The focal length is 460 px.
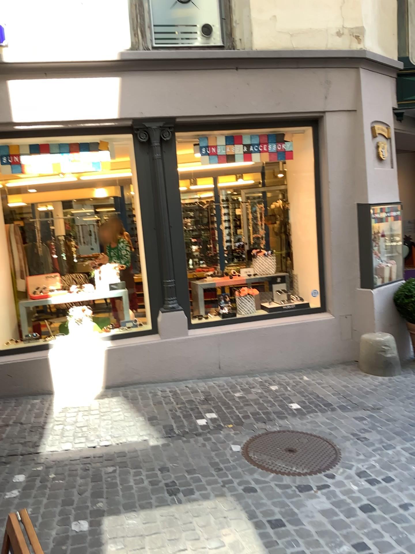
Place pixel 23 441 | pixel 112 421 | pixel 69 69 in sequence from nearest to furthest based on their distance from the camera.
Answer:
pixel 23 441 < pixel 112 421 < pixel 69 69

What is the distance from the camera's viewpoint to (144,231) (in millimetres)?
4941

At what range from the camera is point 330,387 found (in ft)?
15.5

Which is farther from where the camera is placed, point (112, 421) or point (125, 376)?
point (125, 376)

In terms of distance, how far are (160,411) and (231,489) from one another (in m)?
1.47

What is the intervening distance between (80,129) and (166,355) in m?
2.48

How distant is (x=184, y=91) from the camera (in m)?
4.73

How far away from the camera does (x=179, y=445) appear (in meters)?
3.59

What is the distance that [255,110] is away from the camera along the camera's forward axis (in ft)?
16.2

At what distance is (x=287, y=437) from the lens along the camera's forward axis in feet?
12.0

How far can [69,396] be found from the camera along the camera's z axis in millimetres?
4695

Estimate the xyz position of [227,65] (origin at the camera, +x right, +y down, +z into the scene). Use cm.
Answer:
(19, -218, 479)

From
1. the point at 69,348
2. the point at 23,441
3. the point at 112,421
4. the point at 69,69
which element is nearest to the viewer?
the point at 23,441

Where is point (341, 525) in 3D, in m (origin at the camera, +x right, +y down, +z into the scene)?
(0.73, 1.36, 2.52)

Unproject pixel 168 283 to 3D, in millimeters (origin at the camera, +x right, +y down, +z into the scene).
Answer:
(-430, 88, 4992)

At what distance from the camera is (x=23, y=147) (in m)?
4.57

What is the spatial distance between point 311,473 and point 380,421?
1107mm

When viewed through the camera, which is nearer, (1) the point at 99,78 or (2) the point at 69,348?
(1) the point at 99,78

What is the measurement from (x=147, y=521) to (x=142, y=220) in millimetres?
3072

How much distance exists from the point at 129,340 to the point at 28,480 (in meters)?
1.96

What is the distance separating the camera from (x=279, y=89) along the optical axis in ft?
16.3

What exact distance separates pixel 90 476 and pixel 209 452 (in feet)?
2.85
